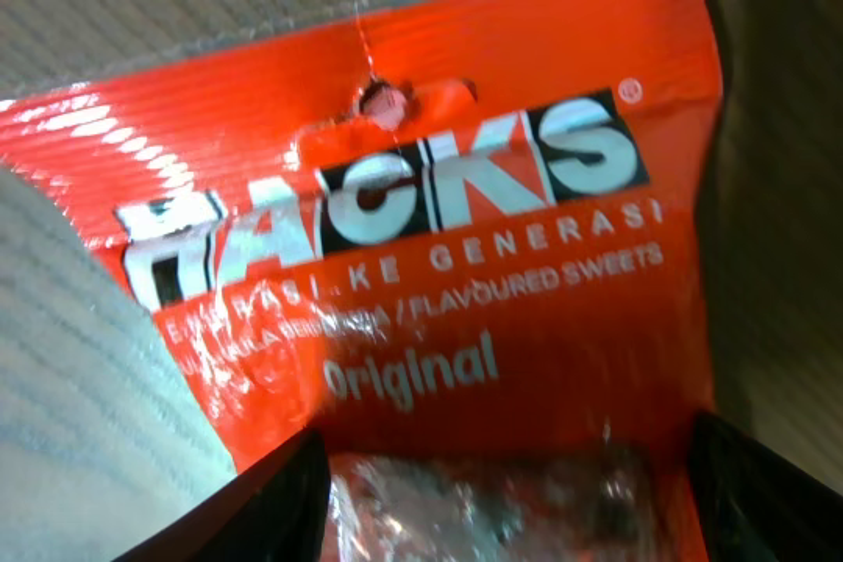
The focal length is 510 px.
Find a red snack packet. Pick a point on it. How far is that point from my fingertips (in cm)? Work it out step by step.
Where the fingertips would meet: pixel (493, 465), depth ≈ 9.5 cm
Red snack packet: pixel (411, 272), depth ≈ 8.2 cm
Ahead = object depth − fingertip depth = 8.2 − 9.5 = -1.3 cm
Right of the fingertips ≈ -1.3 cm
Down from the fingertips ≈ -3.6 cm
Distance = √(ahead² + right² + down²) = √((-1.3)² + (-1.3)² + (-3.6)²) = 4.0 cm
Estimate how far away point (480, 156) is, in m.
0.084
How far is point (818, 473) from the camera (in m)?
0.123
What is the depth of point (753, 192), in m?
0.104
